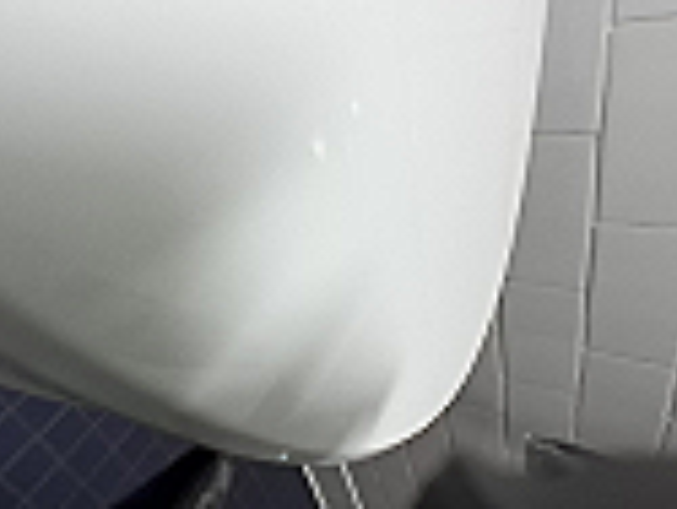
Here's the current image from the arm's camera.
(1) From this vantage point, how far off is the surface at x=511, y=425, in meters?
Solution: 0.636 meters
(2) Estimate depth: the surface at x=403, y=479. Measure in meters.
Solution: 0.899 meters
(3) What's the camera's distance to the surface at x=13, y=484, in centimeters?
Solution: 50.7 centimeters
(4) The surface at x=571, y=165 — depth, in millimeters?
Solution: 387 millimeters
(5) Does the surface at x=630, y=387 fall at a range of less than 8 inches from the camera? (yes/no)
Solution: no
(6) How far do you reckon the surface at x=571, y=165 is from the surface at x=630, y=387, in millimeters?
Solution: 258 millimeters
